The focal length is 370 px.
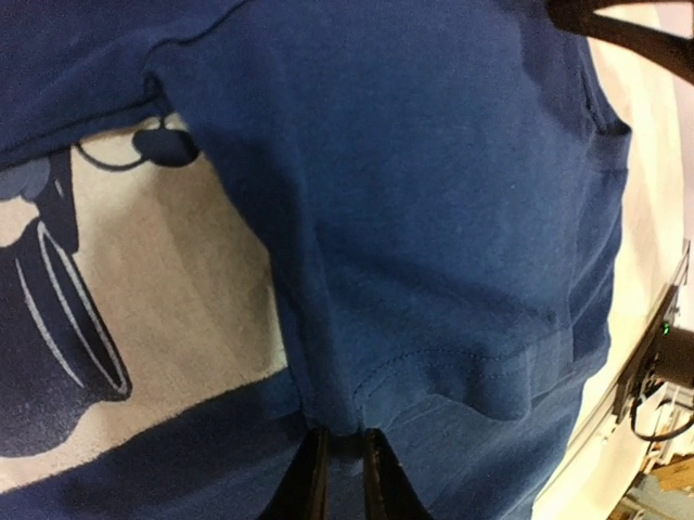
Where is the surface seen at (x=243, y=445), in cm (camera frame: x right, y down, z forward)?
(-2.9, 5.5, 9.3)

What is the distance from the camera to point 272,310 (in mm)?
94

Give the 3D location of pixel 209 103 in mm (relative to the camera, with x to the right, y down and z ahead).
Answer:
(-30, -34, 74)

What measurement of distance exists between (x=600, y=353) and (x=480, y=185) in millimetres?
151

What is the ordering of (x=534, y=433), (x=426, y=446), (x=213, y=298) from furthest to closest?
(x=534, y=433) > (x=426, y=446) > (x=213, y=298)

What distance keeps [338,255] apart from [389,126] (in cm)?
4.0

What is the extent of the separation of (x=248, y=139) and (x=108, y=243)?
1.59 inches

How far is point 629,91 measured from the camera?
202 millimetres

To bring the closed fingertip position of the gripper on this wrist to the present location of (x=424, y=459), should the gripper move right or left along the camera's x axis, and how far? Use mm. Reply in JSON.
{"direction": "right", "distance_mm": 32}

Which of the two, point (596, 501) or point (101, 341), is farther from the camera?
point (596, 501)

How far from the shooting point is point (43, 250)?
0.211 ft

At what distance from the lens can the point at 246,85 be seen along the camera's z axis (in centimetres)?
7.7

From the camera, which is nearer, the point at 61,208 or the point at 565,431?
the point at 61,208

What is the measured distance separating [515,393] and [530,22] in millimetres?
153

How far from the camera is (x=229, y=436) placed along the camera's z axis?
91 millimetres

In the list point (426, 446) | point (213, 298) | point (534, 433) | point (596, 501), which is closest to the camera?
point (213, 298)

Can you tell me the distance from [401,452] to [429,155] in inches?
4.18

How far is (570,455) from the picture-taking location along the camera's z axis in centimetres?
23.2

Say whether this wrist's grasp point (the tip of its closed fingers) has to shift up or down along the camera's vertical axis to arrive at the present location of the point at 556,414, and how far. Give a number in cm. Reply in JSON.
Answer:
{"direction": "down", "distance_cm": 4.6}

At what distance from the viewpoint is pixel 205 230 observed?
8.3 cm

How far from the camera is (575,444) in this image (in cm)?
23.1

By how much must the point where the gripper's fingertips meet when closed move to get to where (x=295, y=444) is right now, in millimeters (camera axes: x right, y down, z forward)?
(-15, 5, 8)

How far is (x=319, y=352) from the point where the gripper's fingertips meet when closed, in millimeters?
28

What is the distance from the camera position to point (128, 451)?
78mm

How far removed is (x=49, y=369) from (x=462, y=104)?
0.475 ft

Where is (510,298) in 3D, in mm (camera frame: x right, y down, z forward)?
(67, 18, 138)
